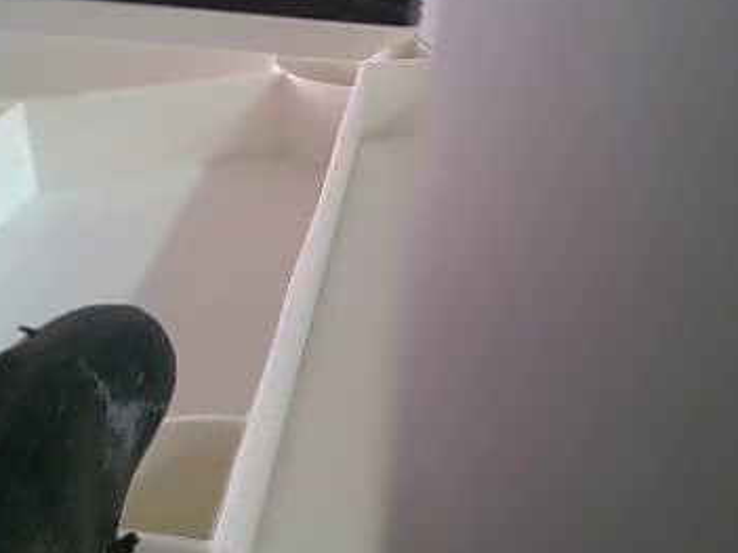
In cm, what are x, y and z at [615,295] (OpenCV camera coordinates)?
(2.5, 0.2, 8.8)

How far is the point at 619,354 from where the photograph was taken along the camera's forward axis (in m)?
0.09

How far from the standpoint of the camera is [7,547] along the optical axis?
63mm

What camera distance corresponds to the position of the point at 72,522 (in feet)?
0.23

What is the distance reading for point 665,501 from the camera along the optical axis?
8.2 cm

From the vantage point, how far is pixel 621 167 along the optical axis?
0.314 feet

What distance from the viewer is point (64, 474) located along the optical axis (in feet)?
0.23

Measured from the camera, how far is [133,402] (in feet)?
0.28

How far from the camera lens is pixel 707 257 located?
0.08 metres

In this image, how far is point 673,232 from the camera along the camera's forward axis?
0.275ft
